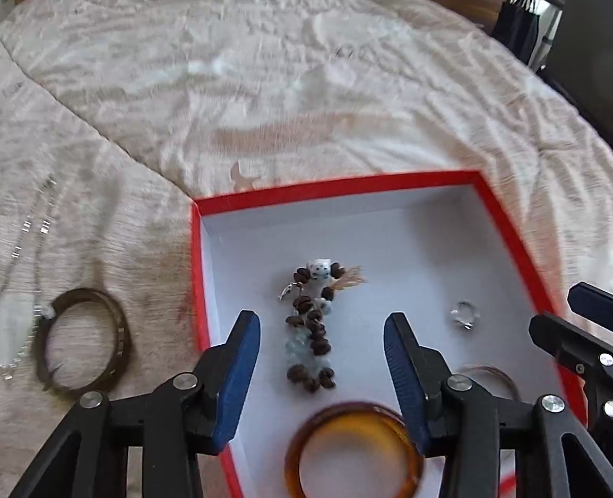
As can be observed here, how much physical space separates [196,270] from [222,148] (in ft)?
0.422

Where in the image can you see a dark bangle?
(84, 346)

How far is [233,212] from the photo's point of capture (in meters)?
0.195

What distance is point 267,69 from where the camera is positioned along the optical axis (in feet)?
1.135

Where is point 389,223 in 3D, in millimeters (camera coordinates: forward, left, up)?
(227, -59, 18)

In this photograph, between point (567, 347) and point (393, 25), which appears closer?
point (567, 347)

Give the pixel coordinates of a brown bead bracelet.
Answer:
(311,330)

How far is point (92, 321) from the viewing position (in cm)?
17.0

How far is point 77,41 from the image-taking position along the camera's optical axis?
1.398ft

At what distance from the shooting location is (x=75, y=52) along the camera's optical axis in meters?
0.392

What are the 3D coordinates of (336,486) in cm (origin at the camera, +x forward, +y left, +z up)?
(14.1, -1.4, -12.7)

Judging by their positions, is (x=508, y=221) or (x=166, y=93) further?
(x=166, y=93)

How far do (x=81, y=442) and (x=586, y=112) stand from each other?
3.882 ft

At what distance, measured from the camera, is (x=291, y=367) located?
17.1 cm

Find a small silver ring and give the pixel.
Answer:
(465, 315)

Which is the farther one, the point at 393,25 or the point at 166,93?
the point at 393,25

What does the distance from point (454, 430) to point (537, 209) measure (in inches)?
10.58

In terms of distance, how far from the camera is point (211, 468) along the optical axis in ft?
0.442

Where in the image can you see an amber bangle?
[354, 464]

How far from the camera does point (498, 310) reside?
0.652 ft

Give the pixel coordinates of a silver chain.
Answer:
(22,283)

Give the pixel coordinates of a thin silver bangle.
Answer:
(489,370)

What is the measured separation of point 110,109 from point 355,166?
26.9 cm
